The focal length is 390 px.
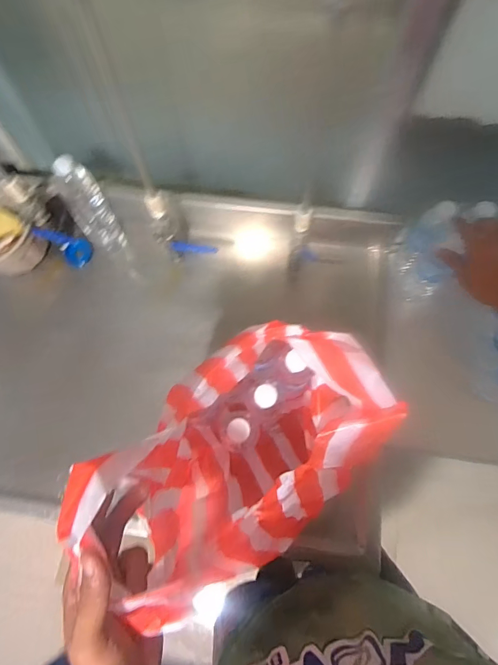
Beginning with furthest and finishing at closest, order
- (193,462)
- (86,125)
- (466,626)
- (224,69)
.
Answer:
(466,626) > (224,69) > (86,125) > (193,462)

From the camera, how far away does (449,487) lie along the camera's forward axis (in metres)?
1.484

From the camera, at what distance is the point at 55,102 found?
0.717m

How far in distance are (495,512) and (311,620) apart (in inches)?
52.46

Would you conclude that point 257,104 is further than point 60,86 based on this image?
Yes

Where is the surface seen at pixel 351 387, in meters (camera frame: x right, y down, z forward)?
(0.128, 0.069, 0.492)

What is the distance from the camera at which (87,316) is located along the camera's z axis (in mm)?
823

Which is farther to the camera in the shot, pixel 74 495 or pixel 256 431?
pixel 256 431

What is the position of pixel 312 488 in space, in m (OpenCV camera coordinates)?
(0.077, 0.189, 0.476)

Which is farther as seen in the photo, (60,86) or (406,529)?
(406,529)

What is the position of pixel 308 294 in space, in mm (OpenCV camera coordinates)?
(153, -98, 1000)

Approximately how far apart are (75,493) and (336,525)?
47.9 centimetres

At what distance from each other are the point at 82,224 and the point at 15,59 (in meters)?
0.281

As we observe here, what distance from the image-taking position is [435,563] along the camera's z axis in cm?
146.3

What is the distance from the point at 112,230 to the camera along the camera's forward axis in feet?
2.713

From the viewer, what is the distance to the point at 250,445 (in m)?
0.694

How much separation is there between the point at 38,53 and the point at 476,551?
1.898 meters

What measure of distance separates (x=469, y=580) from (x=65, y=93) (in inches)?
74.23

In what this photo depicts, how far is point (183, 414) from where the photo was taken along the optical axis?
0.425m

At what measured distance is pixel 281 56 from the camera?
88.6 centimetres

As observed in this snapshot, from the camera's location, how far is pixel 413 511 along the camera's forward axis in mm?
1510

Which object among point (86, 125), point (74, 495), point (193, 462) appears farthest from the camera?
point (86, 125)

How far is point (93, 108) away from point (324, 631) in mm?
901
